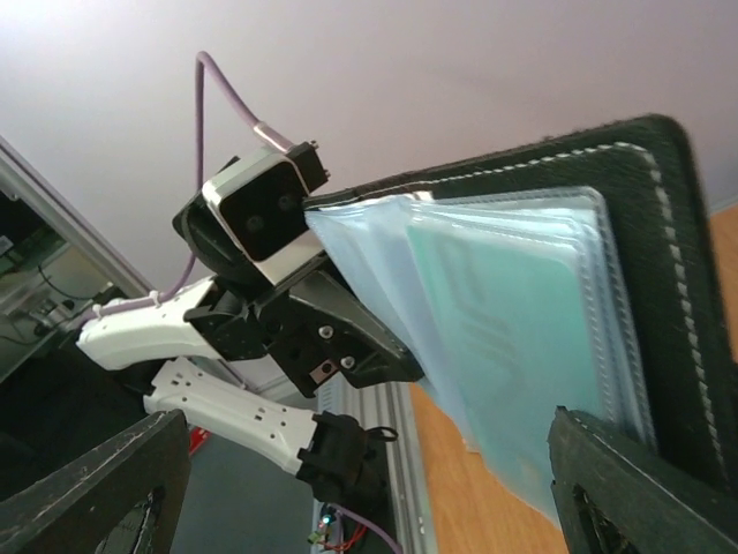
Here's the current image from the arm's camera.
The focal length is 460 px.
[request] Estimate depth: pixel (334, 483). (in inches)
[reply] 20.2
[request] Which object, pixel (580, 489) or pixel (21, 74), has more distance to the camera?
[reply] pixel (21, 74)
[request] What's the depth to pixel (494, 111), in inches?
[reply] 25.4
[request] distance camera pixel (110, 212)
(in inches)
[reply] 27.4
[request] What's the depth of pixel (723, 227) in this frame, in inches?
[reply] 25.4
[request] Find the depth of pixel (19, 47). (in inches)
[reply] 22.4
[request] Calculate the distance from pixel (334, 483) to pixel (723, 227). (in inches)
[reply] 25.2
